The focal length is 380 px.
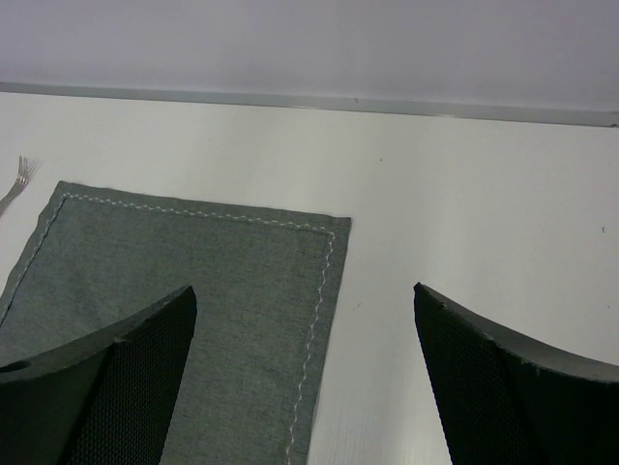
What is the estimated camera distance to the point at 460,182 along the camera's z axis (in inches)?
18.83

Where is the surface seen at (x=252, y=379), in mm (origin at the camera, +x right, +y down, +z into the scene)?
(-63, 168, 436)

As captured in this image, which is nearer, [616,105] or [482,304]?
[482,304]

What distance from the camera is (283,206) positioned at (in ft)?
1.677

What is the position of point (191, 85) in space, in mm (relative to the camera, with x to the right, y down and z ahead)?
(-196, -249, 634)

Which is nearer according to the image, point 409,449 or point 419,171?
point 409,449

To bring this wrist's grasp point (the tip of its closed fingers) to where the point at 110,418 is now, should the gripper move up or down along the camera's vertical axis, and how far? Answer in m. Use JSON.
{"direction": "down", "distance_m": 0.020}

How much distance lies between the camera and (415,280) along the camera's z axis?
1.457 ft

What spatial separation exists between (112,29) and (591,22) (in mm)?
618

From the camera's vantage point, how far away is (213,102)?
23.81 inches

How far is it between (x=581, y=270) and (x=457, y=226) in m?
0.138

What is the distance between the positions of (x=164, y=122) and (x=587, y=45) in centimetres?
57.6

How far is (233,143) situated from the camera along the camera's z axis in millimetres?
565

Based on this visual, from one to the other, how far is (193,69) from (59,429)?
24.65 inches

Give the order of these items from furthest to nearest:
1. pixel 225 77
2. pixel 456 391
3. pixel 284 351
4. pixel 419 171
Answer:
pixel 225 77 > pixel 419 171 > pixel 284 351 > pixel 456 391

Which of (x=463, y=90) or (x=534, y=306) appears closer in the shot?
(x=534, y=306)

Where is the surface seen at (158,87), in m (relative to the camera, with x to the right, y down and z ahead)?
(-0.259, -0.253, 0.652)

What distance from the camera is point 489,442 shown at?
0.281 feet

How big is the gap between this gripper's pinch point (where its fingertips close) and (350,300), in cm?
31.0

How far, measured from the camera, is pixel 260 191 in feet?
1.728

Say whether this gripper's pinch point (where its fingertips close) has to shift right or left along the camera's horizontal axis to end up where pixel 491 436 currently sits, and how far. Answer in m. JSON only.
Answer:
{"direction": "right", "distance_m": 0.044}

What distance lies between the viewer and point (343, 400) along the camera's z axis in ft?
1.348

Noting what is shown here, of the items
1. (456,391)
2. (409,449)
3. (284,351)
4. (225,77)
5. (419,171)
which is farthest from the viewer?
(225,77)

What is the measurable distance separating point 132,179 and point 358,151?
0.344 meters

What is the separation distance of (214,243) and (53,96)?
461 millimetres

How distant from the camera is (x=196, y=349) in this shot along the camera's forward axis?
46.1 centimetres

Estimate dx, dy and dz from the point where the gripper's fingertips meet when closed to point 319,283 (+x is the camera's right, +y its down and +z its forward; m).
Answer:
(0.017, 0.040, 0.314)
